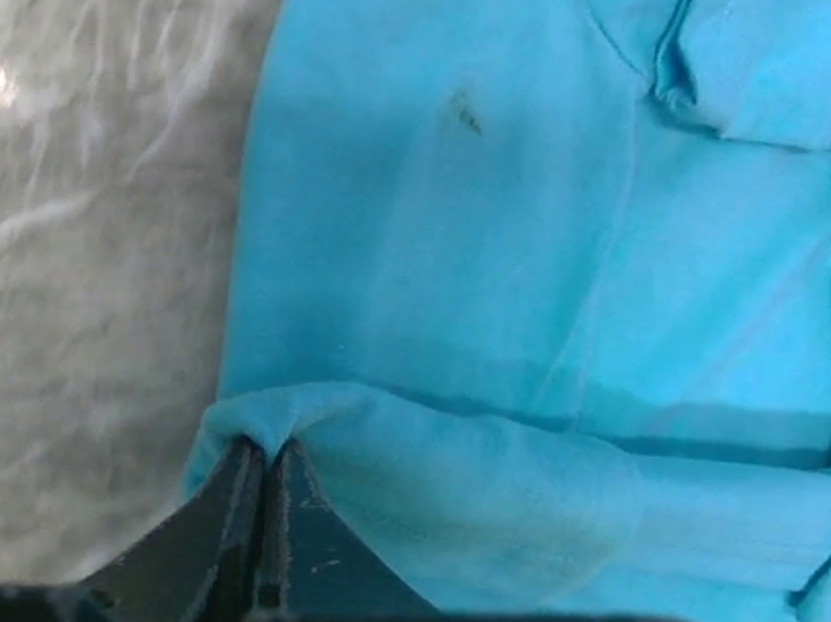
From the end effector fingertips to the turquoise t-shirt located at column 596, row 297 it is 3.7in.
